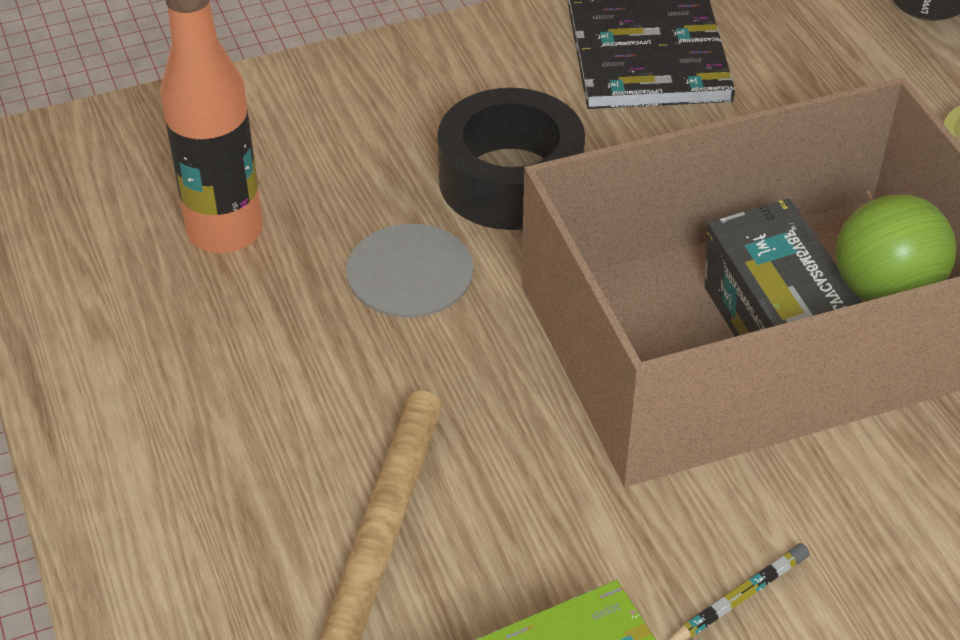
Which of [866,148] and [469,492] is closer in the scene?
[469,492]

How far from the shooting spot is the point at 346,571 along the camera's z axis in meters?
1.02

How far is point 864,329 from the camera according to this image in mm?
1053

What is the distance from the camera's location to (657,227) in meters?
1.22

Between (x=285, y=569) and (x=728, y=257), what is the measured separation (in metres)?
0.38

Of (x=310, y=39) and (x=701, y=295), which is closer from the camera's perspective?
(x=701, y=295)

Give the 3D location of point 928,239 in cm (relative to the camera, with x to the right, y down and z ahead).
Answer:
(29.4, -5.3, 106.1)

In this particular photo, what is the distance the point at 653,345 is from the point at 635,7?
1.289 feet

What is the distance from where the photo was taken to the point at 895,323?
106.1 centimetres

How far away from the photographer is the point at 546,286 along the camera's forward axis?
3.778ft

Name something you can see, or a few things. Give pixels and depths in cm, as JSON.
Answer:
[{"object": "coaster", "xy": [410, 270], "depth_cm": 122.4}]

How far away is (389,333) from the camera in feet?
3.89

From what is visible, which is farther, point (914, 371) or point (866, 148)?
point (866, 148)

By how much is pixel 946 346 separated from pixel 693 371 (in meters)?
0.20

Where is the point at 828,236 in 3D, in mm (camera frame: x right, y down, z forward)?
(269, -65, 1250)

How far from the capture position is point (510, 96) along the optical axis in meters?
1.29

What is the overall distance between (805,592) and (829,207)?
35.8 cm

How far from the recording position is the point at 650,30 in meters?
1.41
